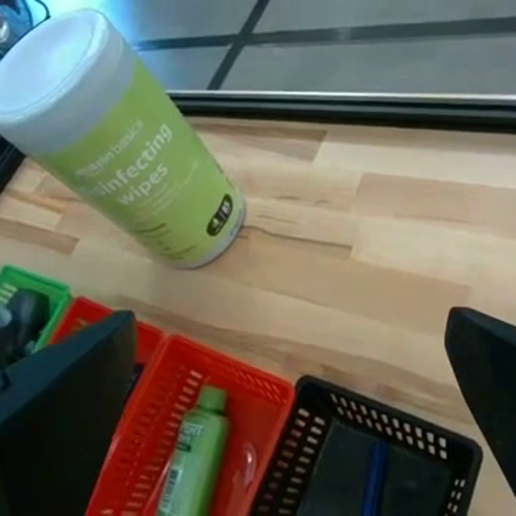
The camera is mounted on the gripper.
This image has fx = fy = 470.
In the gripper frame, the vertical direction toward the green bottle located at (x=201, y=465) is down.
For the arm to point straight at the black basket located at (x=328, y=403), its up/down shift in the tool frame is 0.148 m down.
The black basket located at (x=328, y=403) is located 0.225 m from the end effector's fingertips.
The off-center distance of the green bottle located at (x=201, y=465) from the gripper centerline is 0.051 m left.
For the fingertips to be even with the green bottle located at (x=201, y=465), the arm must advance 0.162 m.
